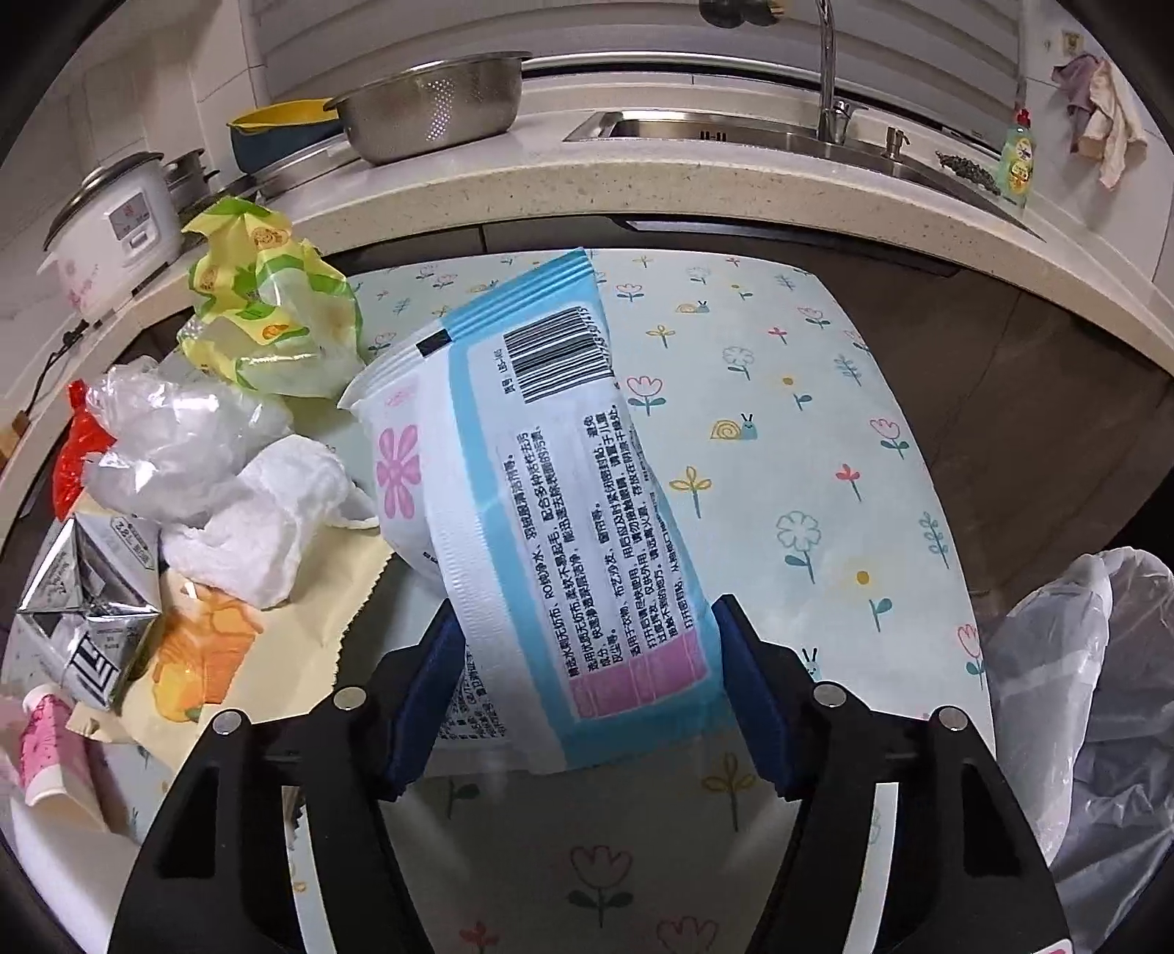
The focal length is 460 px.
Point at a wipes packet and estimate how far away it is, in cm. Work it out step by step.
Position in the image: (580, 604)
Endpoints: (438, 561), (658, 485)
Span in pixels = sqrt((658 - 438)**2 + (561 - 485)**2) = 233 px
Real span ~ 4.9 cm
Distance from the camera = focal length * real span / span in pixels = 460 * 4.9 / 233 = 9.7 cm
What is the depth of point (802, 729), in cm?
6.6
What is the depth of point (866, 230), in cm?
25.3
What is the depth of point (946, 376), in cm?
35.3
